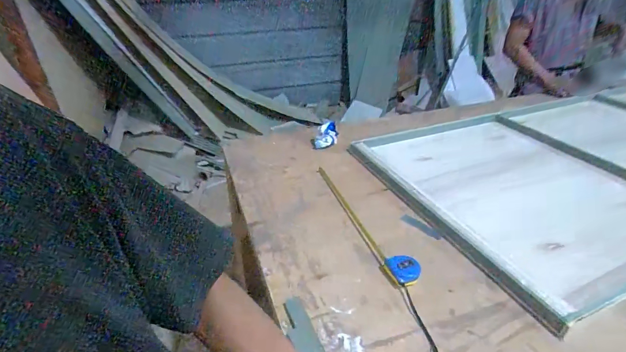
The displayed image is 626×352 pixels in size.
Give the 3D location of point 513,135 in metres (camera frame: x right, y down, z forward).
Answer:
(0.765, -0.155, 1.310)

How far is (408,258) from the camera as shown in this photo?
0.743 meters

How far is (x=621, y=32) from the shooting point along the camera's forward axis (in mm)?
1600

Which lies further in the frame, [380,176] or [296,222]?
[380,176]

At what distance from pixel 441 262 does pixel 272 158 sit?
68.6 cm

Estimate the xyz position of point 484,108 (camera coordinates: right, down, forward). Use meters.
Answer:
(0.736, -0.288, 1.472)

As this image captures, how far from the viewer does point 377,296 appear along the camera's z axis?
0.693m

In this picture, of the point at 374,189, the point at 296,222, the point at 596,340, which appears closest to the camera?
the point at 596,340

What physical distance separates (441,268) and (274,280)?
369mm

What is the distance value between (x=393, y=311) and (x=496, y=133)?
0.946m

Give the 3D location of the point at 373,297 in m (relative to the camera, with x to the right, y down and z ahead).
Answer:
(0.122, 0.244, 0.690)

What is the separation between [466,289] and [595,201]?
590 mm

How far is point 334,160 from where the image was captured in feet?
3.856

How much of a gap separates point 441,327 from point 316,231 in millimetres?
356

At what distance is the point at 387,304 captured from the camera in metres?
0.677

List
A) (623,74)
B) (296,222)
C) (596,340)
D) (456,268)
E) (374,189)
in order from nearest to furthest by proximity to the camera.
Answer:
(596,340) < (456,268) < (296,222) < (374,189) < (623,74)

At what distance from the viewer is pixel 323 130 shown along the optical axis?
124.2cm

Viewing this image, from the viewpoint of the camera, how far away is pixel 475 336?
2.048 feet

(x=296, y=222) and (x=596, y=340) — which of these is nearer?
(x=596, y=340)

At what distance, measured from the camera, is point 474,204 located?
1.018 meters

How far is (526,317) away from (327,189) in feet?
1.908

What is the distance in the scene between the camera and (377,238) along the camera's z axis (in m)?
0.837

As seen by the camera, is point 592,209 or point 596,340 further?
point 592,209
